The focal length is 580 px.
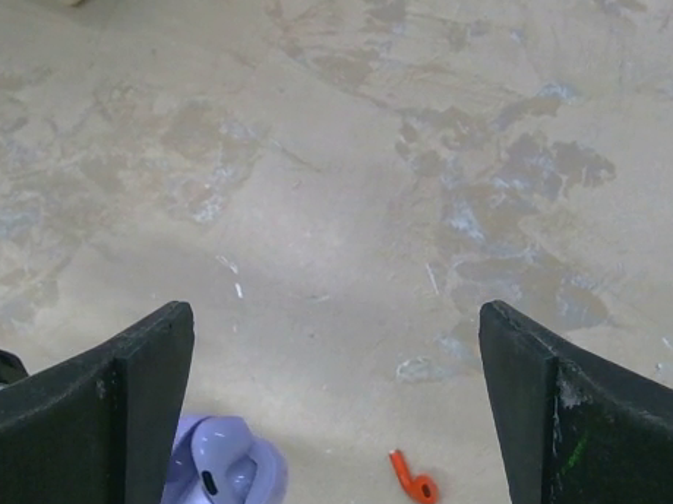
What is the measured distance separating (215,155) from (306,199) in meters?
0.07

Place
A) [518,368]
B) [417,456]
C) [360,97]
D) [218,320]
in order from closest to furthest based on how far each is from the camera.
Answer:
[518,368] → [417,456] → [218,320] → [360,97]

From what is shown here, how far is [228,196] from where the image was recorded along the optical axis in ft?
1.20

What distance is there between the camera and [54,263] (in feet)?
1.23

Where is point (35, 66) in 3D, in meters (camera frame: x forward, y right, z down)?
(0.435, -0.229, -0.141)

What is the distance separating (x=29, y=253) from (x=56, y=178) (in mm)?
55

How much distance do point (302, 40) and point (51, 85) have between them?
0.628ft

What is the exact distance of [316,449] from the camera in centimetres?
30.7

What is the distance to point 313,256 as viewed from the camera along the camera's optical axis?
0.34 meters

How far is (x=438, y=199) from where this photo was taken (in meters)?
0.34

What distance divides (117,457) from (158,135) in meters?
0.32

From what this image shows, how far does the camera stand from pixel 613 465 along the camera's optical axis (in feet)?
0.26

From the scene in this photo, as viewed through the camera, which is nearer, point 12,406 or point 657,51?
point 12,406

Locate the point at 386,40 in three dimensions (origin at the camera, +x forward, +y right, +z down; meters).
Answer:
(0.383, 0.034, -0.142)

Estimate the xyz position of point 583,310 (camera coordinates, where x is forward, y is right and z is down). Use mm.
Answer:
(304, 131, 31)

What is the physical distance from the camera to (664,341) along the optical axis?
29.2cm

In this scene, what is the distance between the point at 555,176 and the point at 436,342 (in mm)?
119

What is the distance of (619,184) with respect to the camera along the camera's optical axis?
0.32 meters

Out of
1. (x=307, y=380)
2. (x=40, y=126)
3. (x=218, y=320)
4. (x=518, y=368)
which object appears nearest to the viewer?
(x=518, y=368)

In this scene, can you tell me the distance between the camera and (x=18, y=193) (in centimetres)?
39.8

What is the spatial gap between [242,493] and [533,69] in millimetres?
307

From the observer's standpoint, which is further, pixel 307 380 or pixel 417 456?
pixel 307 380

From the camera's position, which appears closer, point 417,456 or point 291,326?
point 417,456
